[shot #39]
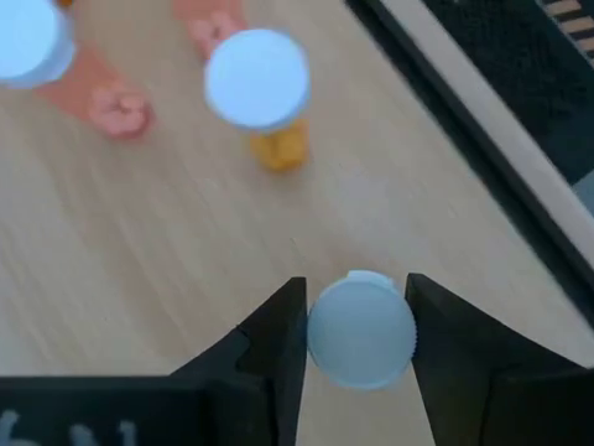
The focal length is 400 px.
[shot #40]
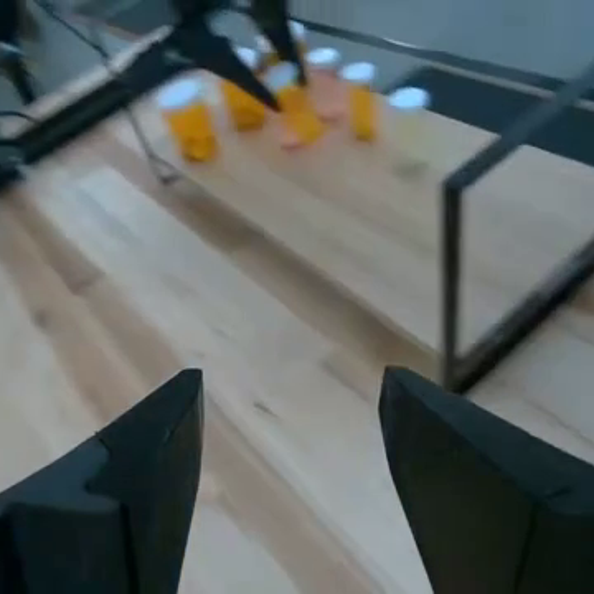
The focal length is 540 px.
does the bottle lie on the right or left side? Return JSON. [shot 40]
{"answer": "left"}
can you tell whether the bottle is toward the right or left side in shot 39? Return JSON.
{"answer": "left"}
